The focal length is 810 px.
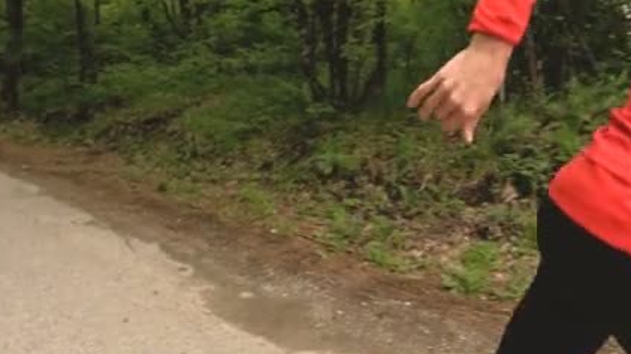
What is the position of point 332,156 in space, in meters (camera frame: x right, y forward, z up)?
(0.17, 8.14, 0.21)

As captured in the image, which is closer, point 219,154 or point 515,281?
point 515,281

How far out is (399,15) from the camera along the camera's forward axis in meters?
9.30

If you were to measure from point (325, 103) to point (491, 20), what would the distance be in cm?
836

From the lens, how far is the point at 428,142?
7786 mm

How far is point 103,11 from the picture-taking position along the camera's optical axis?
58.1ft

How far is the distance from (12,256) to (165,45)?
11.2 meters

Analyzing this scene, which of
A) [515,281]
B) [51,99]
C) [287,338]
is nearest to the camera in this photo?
[287,338]

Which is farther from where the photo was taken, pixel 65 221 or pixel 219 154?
pixel 219 154

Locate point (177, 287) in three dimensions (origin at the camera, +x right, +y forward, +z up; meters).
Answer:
(-0.86, 5.02, -0.68)

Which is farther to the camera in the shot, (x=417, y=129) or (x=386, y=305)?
(x=417, y=129)

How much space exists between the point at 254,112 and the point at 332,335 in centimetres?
665

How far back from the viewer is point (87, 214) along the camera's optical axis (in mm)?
7204

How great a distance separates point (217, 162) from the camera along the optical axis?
10.0 m

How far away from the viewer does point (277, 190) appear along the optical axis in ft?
27.3

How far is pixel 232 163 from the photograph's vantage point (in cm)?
980

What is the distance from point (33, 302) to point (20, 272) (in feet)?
2.26

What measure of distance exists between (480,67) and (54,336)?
3.29 metres

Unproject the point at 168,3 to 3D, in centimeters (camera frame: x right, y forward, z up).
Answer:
(-313, 1701, 368)

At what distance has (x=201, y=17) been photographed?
14957 millimetres

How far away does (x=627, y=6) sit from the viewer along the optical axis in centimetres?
827

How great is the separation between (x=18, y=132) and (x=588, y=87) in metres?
11.5

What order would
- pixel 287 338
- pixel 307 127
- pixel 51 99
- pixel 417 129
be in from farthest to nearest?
1. pixel 51 99
2. pixel 307 127
3. pixel 417 129
4. pixel 287 338
